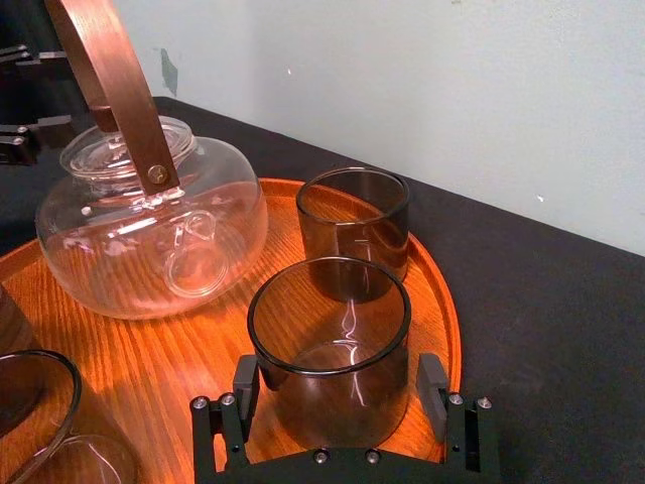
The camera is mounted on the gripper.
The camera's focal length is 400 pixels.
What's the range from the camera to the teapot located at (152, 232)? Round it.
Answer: 21 cm
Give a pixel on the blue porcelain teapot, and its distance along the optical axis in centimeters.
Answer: I can't find the blue porcelain teapot in this picture.
